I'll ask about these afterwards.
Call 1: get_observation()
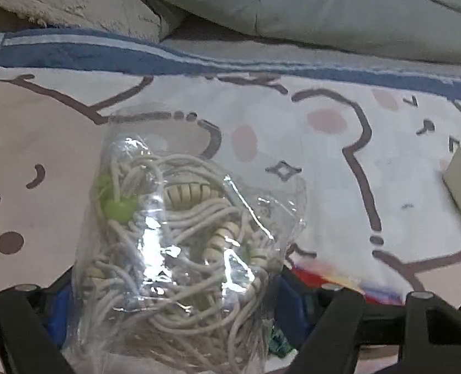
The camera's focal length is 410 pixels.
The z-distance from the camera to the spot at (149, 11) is 59.2 cm.
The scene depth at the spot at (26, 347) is 7.2 cm.
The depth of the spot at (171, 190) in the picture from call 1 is 14.3 cm.
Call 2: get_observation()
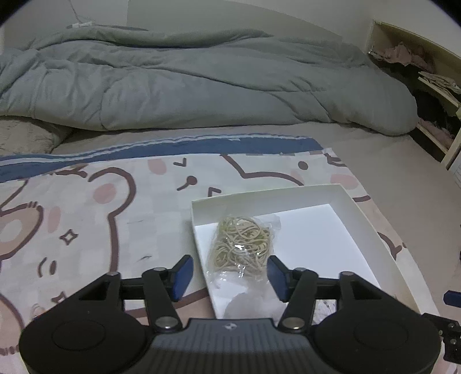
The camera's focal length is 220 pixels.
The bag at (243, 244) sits 26.9 cm from the camera.
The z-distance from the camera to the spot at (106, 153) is 39.8 cm.
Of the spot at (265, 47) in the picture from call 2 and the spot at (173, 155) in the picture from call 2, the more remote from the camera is the spot at (265, 47) in the picture from call 2.
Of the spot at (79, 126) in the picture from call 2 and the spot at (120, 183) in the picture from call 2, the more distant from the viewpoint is the spot at (79, 126) in the picture from call 2.
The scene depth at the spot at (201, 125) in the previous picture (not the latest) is 45.8 cm.
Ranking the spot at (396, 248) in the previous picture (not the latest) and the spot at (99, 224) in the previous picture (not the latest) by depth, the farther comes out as the spot at (396, 248) in the previous picture (not the latest).
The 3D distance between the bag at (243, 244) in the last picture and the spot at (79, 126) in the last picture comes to 50.3 cm.
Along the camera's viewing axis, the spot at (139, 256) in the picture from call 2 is 26.7 cm out.
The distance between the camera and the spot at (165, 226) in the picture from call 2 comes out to 30.3 cm.
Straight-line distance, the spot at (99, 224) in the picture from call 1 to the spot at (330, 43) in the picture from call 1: 62.7 cm.
